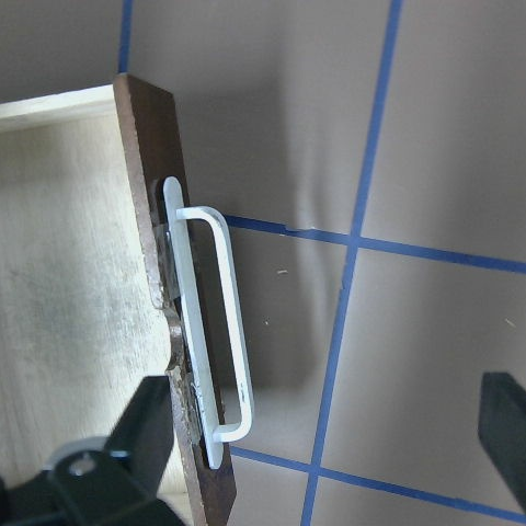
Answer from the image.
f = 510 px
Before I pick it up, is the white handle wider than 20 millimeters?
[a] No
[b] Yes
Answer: b
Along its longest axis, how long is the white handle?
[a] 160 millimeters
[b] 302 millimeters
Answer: a
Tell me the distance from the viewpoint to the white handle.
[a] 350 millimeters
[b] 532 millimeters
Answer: a
